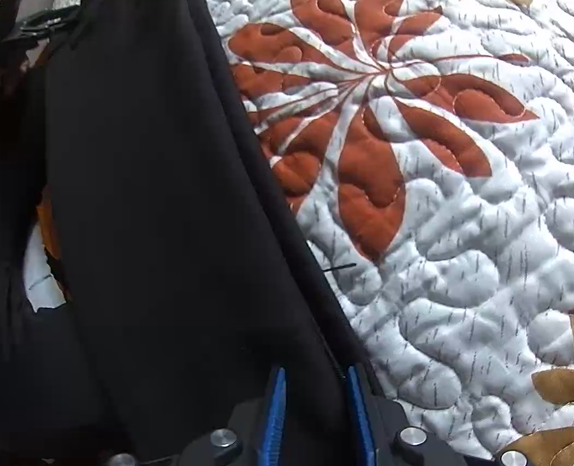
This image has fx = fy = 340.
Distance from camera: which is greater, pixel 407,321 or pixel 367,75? Pixel 367,75.
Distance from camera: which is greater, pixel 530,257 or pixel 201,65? Pixel 201,65.
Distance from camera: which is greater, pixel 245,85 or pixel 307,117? Pixel 245,85.
